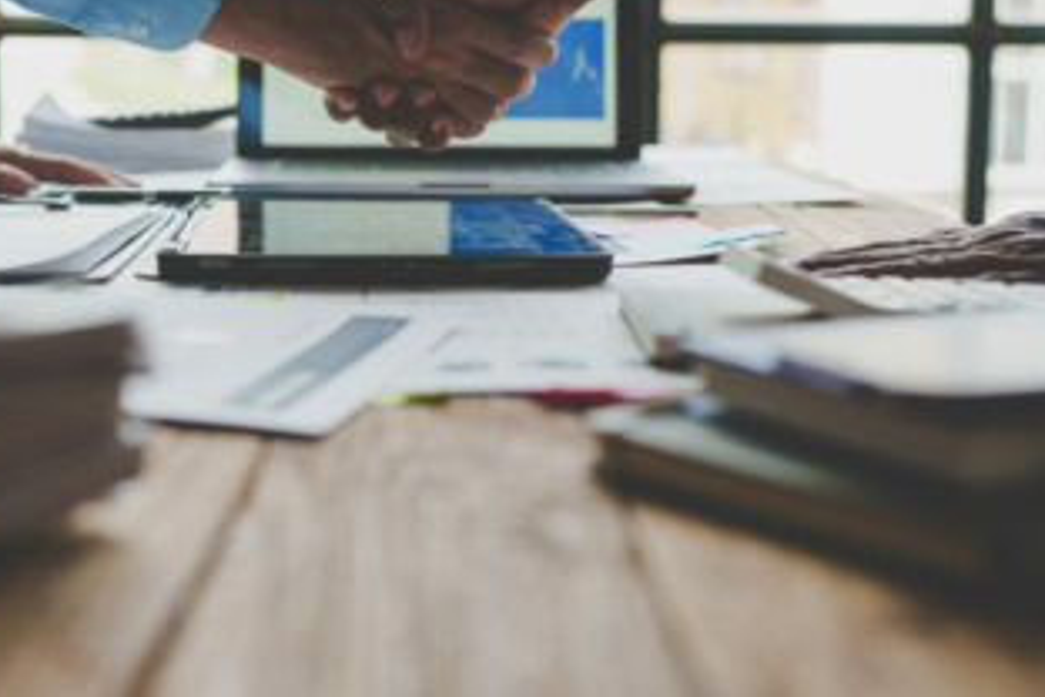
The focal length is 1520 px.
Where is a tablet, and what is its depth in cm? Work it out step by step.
Pixel: (383, 242)
Opposite edges: (162, 249), (611, 259)
Apparent span = √((611 − 162)² + (259 − 249)²) = 449 px
Physical span ≈ 24.1 cm
Distance from the camera = focal length × physical span ÷ apparent span = 1520 × 24.1 ÷ 449 = 81.6 cm
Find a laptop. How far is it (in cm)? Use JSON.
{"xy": [490, 162], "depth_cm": 121.8}
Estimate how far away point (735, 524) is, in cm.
49.3
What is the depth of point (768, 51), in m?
1.594
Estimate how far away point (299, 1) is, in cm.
109.3
